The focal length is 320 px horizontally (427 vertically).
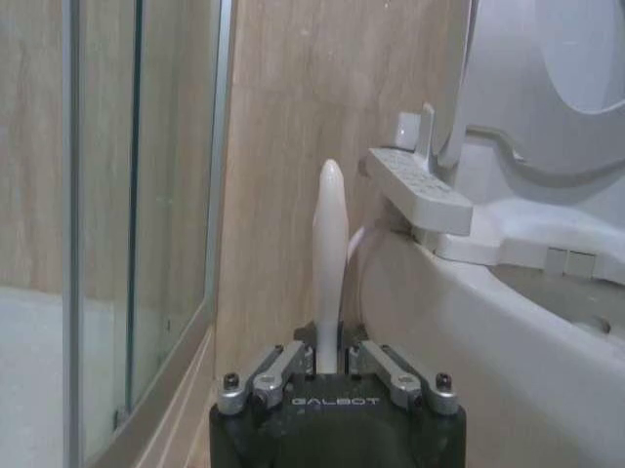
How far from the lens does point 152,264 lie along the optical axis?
546 millimetres

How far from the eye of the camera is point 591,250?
1.586 ft

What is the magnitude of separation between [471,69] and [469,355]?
0.299 m

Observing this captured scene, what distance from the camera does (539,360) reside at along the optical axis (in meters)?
0.291

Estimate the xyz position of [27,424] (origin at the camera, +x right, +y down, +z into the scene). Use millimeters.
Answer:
(-498, 243, 556)

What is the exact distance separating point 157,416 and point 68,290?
0.264 meters

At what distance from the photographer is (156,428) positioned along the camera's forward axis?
1.775 feet

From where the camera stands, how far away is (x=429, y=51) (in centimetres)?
79.9

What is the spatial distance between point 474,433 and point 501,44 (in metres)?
0.390

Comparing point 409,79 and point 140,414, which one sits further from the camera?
point 409,79

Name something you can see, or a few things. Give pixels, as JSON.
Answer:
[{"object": "toilet brush", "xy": [330, 224]}]

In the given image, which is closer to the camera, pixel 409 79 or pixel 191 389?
pixel 191 389

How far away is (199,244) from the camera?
0.770 m

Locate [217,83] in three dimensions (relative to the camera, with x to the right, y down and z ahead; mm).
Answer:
(-229, -277, 752)

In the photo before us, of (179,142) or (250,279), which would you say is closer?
(179,142)

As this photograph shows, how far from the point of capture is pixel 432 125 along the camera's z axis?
54.2cm

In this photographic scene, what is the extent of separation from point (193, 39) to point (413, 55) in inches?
20.51

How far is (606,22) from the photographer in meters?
0.523
